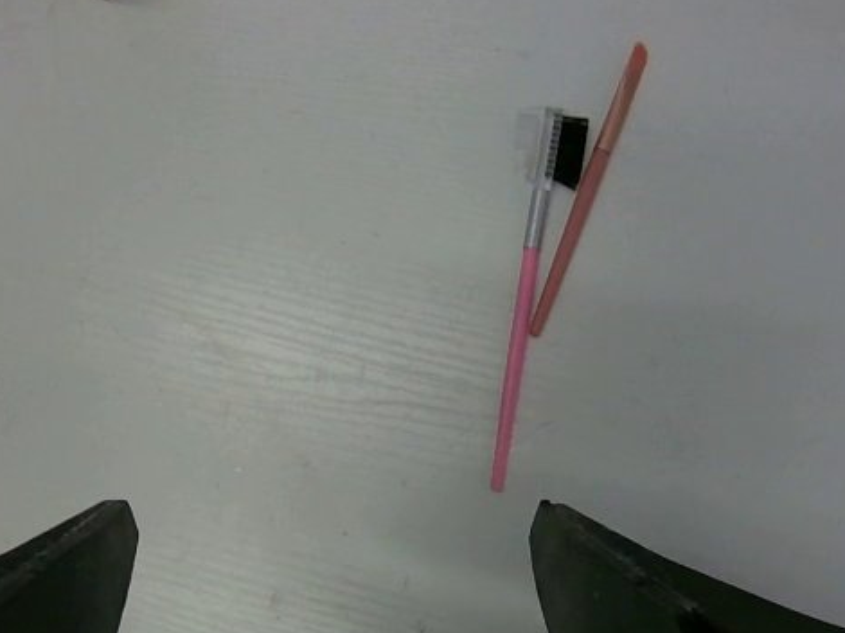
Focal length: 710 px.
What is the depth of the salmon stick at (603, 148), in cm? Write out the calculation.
Real size ≈ 10.6 cm
Opposite edges: (532, 333), (643, 46)
Size in the image = sqrt((643 - 532)^2 + (333 - 46)^2) = 308 px
Distance = focal length * real size / size in the image = 710 * 10.6 / 308 = 24.4 cm
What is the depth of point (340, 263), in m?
0.259
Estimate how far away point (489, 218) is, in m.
0.249
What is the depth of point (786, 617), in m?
0.082
